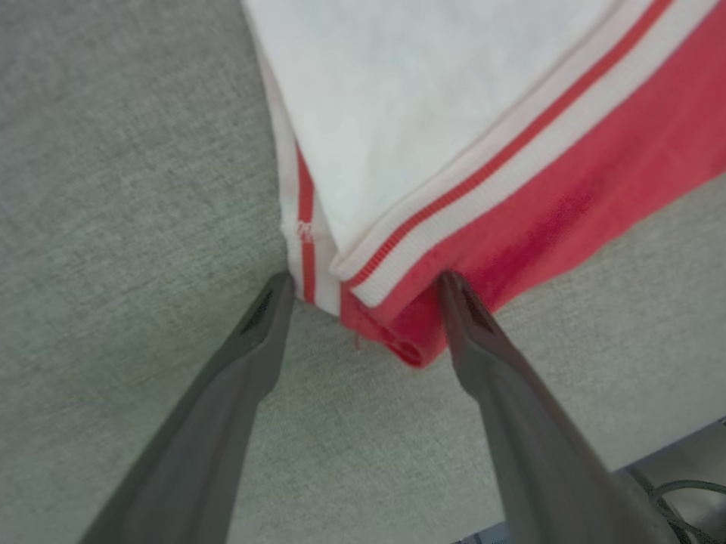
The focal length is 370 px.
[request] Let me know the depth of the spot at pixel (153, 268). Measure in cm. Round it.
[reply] ~9 centimetres
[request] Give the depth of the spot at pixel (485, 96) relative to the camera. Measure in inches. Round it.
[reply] ~3 inches
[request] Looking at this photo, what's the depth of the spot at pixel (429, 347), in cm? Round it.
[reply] ~11 centimetres
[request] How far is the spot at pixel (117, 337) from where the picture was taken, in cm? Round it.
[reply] ~10 centimetres
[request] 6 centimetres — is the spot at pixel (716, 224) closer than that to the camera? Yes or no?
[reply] No
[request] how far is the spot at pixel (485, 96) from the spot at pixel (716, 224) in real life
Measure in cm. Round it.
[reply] ~9 centimetres
